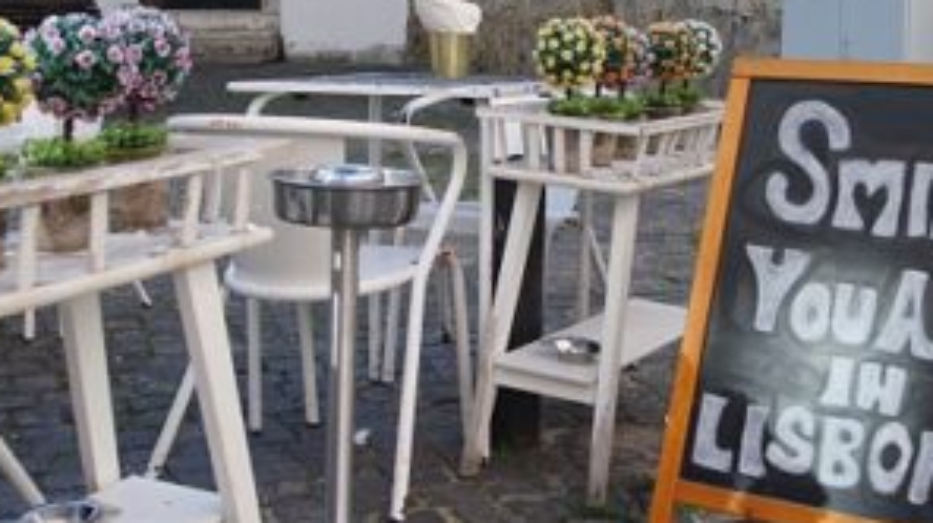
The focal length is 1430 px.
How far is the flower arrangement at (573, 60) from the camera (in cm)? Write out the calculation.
Opposite edges: (569, 15), (569, 97)
Physical size ≈ 18.6 cm
Size in the image = 97 - 15 = 82 px
Distance = focal length * physical size / size in the image = 1430 * 18.6 / 82 = 324.4 cm
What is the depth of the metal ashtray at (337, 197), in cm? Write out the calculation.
Opposite edges: (273, 197), (423, 197)
Physical size ≈ 26.8 cm
Size in the image = 423 - 273 = 150 px
Distance = focal length * physical size / size in the image = 1430 * 26.8 / 150 = 255.5 cm
